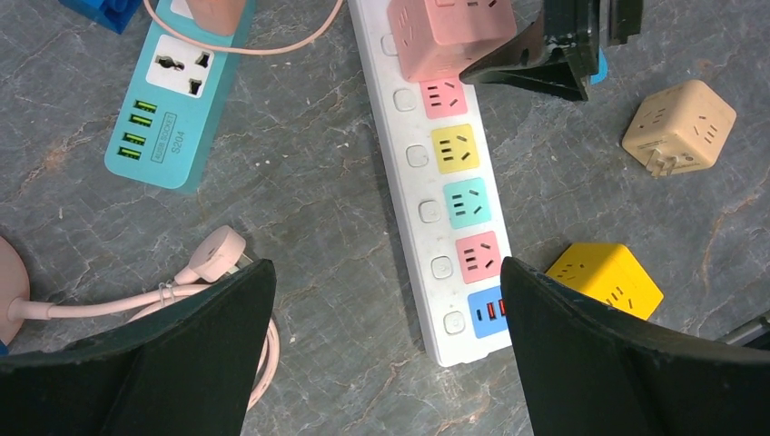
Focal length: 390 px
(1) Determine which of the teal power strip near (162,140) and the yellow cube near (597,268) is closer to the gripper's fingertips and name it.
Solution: the teal power strip
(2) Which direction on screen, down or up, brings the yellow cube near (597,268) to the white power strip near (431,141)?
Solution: up
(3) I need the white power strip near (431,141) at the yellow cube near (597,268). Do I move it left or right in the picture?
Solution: right
